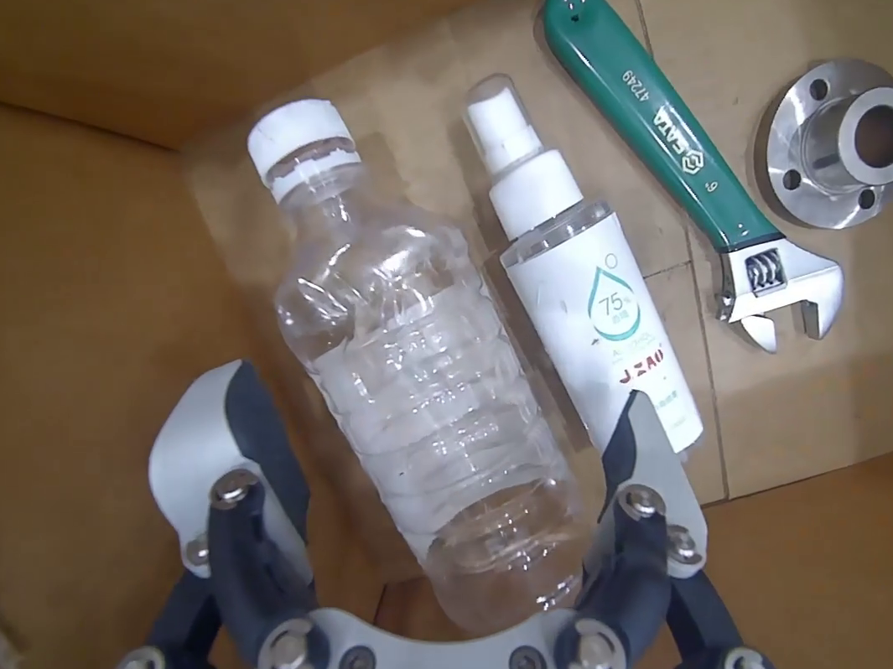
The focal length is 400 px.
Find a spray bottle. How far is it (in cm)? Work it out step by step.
Pixel: (587, 272)
Edge pixels: (518, 295), (628, 245)
Size in pixels = √((628 − 518)² + (295 − 245)²) = 121 px
Real size ≈ 3.9 cm
Depth = focal length × real size / size in pixels = 400 × 3.9 / 121 = 12.9 cm
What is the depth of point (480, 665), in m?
0.06
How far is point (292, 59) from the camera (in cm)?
13.6
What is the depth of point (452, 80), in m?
0.14
